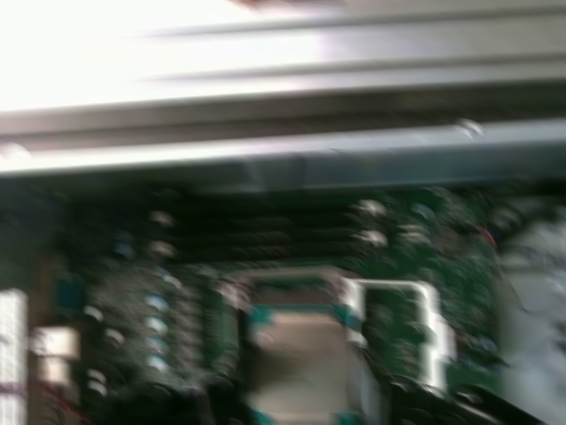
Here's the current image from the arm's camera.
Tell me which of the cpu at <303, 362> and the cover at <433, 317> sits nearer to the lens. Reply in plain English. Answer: That's the cpu.
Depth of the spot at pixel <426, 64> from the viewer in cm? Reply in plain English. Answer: 28.0 centimeters, roughly.
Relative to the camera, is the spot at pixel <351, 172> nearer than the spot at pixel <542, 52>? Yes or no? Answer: Yes.
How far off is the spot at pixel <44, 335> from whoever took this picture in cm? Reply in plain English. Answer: About 21.8 centimeters.
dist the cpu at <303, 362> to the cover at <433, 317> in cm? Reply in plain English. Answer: Roughly 9.3 centimeters in a straight line.
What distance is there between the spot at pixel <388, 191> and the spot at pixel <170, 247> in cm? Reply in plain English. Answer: Around 16.1 centimeters.
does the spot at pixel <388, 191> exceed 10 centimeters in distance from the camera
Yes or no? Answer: Yes.
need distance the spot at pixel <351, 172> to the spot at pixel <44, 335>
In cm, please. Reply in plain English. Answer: Roughly 21.5 centimeters in a straight line.
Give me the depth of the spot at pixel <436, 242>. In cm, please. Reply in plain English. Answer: Close to 24.4 centimeters.
